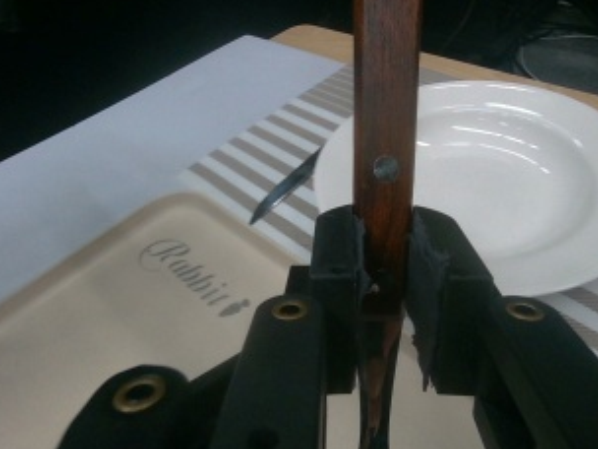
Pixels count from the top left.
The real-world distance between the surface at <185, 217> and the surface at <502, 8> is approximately 156.2 cm.
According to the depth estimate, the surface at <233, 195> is 35.4 cm from the camera.
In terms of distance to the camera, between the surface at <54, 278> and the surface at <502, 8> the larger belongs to the surface at <502, 8>.
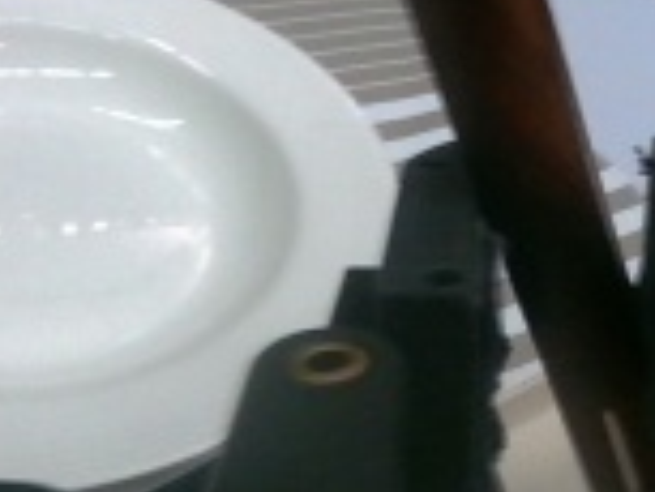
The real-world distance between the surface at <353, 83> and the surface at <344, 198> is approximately 11.4 cm.
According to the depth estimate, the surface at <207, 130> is 32.8 cm from the camera.
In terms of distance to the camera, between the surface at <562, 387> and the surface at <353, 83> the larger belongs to the surface at <353, 83>.
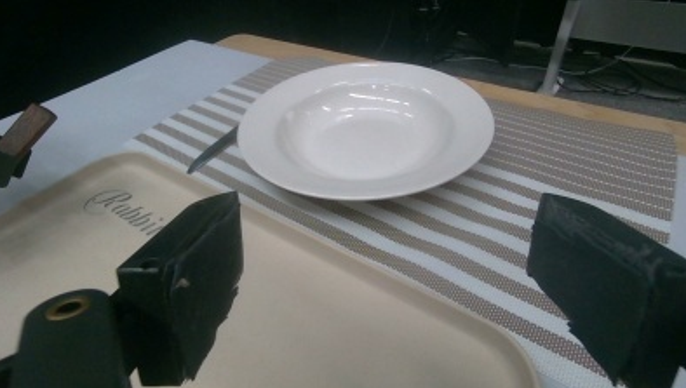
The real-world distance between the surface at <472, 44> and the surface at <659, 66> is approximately 85.0 cm.
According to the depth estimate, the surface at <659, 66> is 170.7 cm from the camera.
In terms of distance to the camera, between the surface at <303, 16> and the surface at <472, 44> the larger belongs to the surface at <472, 44>.
